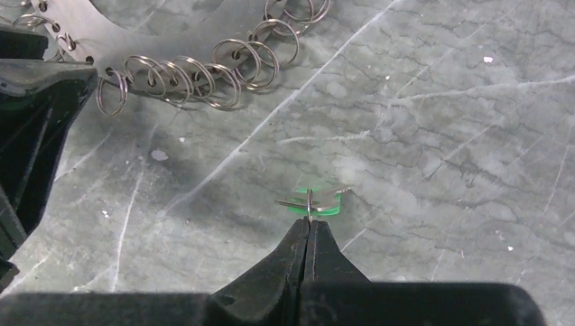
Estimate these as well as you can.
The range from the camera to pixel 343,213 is 7.9in.
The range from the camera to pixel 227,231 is 8.4in.
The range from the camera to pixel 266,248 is 8.3in.
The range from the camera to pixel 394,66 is 7.4in.
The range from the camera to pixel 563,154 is 7.1in.
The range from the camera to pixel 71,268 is 9.1in.
